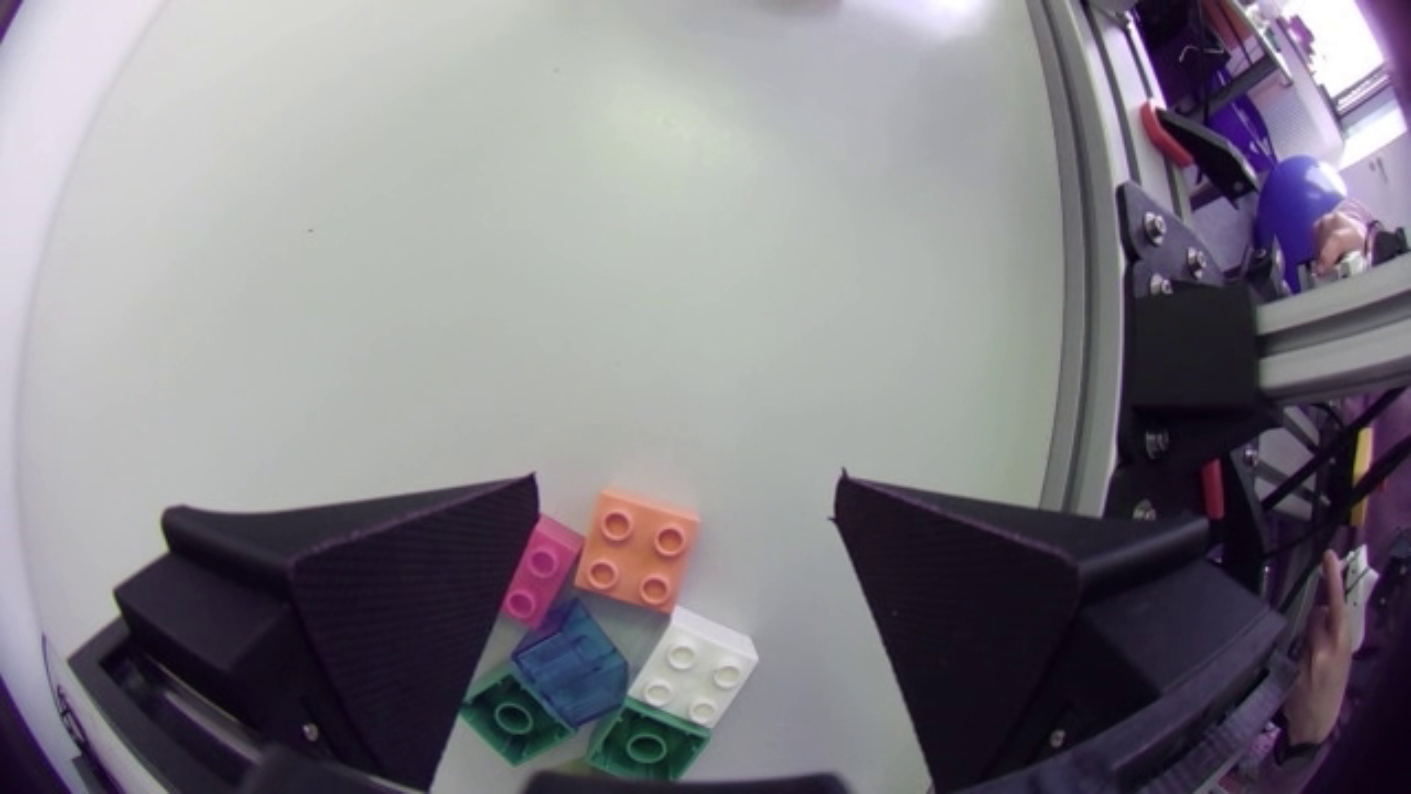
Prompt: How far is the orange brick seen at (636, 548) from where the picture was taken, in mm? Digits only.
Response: 140

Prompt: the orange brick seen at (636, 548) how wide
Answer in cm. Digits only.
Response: 3.1

